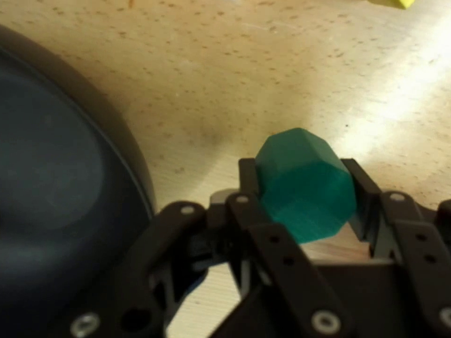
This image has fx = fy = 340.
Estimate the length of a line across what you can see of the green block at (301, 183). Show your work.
Real size ≈ 5.4 cm
Opposite edges: (266, 139), (339, 230)
Apparent size = sqrt((339 - 266)^2 + (230 - 139)^2) = 117 px
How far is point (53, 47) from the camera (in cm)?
15.9
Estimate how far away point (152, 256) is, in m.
0.095
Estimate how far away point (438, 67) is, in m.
0.175
